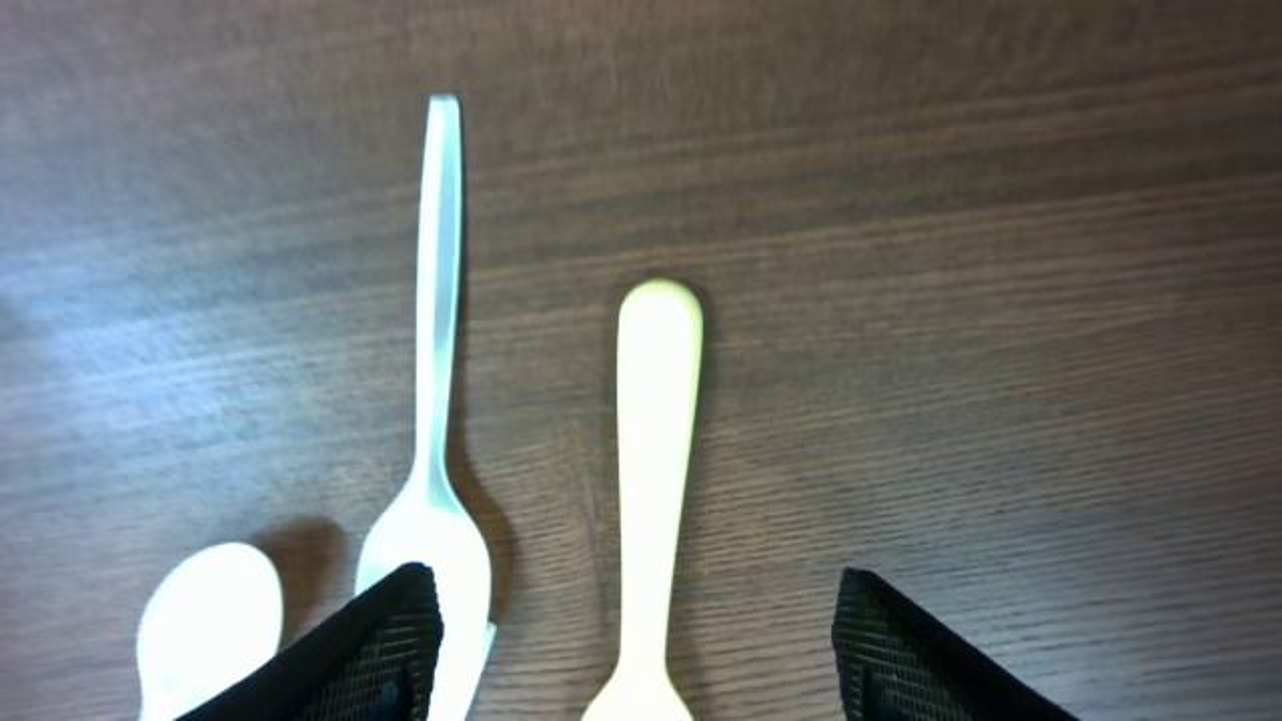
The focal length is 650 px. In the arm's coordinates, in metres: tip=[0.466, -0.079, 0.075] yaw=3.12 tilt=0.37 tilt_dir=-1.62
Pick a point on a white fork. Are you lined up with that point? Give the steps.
White fork: at (425, 531)
Spot straight below the gripper: (633, 464)
Offset right in the image: about -0.059 m
Offset up in the image: about -0.019 m
Image right, in the arm's axes = (cos(yaw), sin(yaw)) = (cos(3.12), sin(3.12)) = (-1.000, 0.022)
Image up, in the arm's axes = (-sin(yaw), cos(yaw)) = (-0.022, -1.000)
Move = offset right * image right + offset up * image up = -0.059 * (-1.000, 0.022) + (-0.019) * (-0.022, -1.000) = (0.059, 0.018) m
Goal = tip + move = (0.466, -0.079) + (0.059, 0.018) = (0.525, -0.061) m
Distance to move = sqrt(0.059^2 + 0.018^2) = 0.062 m
Lined up (within 0.02 m)? 0.062 >= 0.02, so no
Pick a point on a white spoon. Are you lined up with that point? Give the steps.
White spoon: at (662, 319)
Spot straight below the gripper: (633, 464)
Offset right in the image: about 0.008 m
Offset up in the image: about 0.040 m
Image right, in the arm's axes = (cos(yaw), sin(yaw)) = (cos(3.12), sin(3.12)) = (-1.000, 0.022)
Image up, in the arm's axes = (-sin(yaw), cos(yaw)) = (-0.022, -1.000)
Move = offset right * image right + offset up * image up = 0.008 * (-1.000, 0.022) + 0.040 * (-0.022, -1.000) = (-0.009, -0.040) m
Goal = tip + move = (0.466, -0.079) + (-0.009, -0.040) = (0.457, -0.119) m
Distance to move = sqrt((-0.009)^2 + (-0.040)^2) = 0.041 m
Lined up (within 0.02 m)? 0.041 >= 0.02, so no
